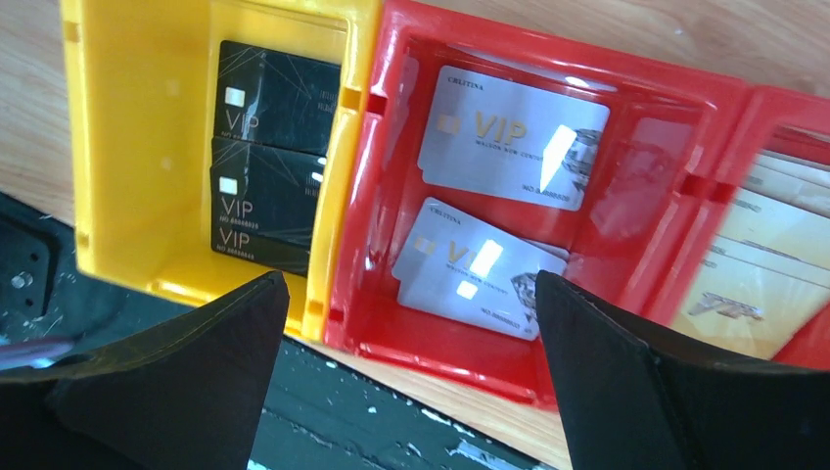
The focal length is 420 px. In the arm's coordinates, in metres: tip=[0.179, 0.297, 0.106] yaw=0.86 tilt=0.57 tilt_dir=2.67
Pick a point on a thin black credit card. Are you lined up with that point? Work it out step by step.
Thin black credit card: at (278, 87)
Going straight down, the gripper lands at: (427, 212)
Offset right in the picture ≈ -0.080 m
Offset up in the picture ≈ 0.068 m
Picture right, in the arm's axes = (cos(yaw), sin(yaw)) = (cos(0.86), sin(0.86)) = (0.652, 0.758)
Picture up, in the arm's axes = (-sin(yaw), cos(yaw)) = (-0.758, 0.652)
Move = offset right × picture right + offset up × picture up = -0.080 × (0.652, 0.758) + 0.068 × (-0.758, 0.652) = (-0.104, -0.016) m
New position = tip + move = (0.179, 0.297) + (-0.104, -0.016) = (0.075, 0.281) m
Length of the move = √((-0.104)² + (-0.016)²) = 0.105 m
Lined up (within 0.02 m)? 0.105 ≥ 0.02, so no
